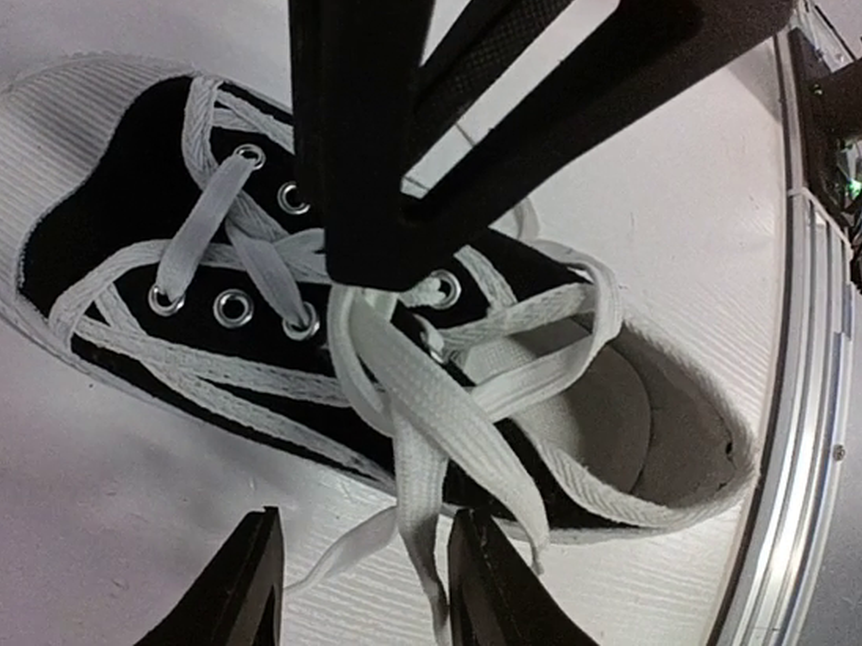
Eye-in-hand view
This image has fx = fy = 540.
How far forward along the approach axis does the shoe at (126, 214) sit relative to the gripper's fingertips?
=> Estimated 5.0 centimeters.
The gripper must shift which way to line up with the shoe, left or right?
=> Pretty sure it's left.
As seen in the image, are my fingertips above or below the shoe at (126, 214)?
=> In the image, the fingertips are below the shoe at (126, 214).
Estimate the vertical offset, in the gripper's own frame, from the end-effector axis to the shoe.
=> You need 4.5 centimeters up.
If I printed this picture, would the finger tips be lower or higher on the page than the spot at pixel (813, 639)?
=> The finger tips are higher in the picture.
